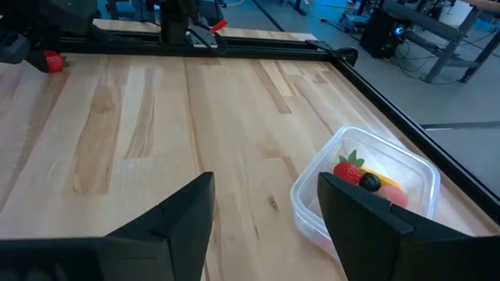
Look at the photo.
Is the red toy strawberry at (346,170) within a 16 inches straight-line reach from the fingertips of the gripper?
yep
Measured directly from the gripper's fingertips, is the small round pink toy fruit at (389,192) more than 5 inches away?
yep
